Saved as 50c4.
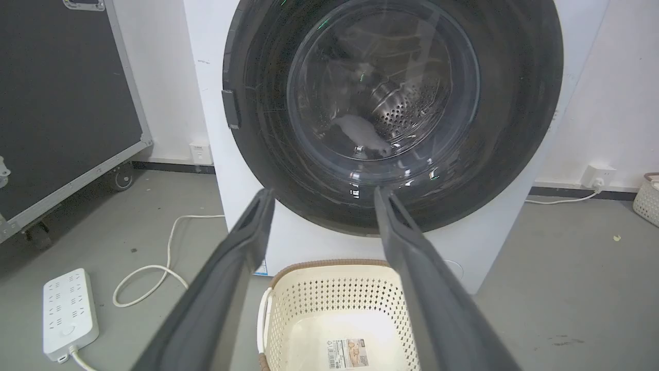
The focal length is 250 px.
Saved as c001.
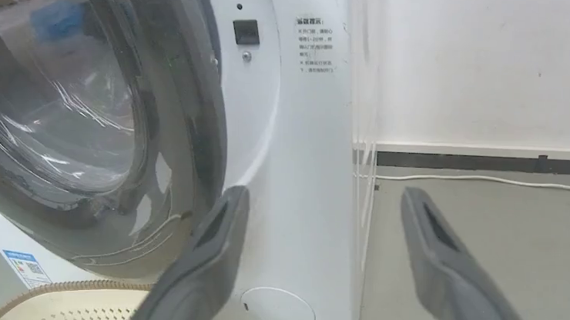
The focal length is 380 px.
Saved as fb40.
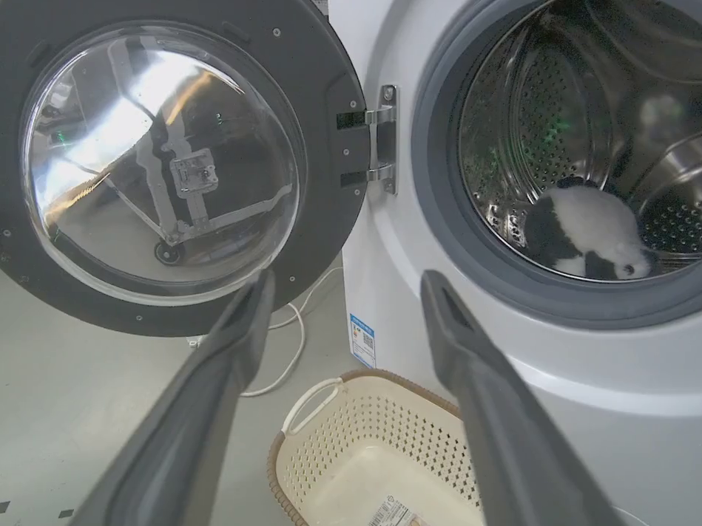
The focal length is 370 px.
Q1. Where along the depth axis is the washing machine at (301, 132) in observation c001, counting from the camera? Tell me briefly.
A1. Around 37.5 centimetres.

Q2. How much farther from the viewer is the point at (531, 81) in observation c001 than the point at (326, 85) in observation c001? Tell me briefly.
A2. 43.9 centimetres.

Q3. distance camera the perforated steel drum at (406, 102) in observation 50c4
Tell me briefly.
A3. 45.1 centimetres or so.

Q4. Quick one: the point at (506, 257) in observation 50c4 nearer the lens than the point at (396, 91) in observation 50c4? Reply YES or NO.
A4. NO.

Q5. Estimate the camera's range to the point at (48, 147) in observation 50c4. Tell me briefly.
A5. Maybe 70.7 centimetres.

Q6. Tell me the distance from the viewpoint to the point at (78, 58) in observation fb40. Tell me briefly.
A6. 32.3 centimetres from the camera.

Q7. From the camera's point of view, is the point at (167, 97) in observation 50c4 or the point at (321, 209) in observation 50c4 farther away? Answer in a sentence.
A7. The point at (167, 97) in observation 50c4 is more distant.

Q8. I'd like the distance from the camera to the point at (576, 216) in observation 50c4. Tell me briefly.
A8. Roughly 94.4 centimetres from the viewpoint.

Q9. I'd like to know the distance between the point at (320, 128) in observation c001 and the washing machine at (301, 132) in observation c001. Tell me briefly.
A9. Estimated: 2.0 centimetres.

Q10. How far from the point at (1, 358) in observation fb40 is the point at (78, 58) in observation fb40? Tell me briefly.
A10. 94.0 centimetres or so.

